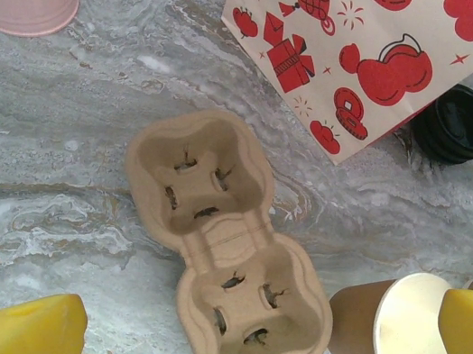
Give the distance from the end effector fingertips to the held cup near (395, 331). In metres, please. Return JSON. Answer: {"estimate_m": 0.178}
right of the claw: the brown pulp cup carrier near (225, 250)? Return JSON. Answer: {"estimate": false}
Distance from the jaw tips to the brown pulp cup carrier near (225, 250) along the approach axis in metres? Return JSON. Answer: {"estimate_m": 0.143}
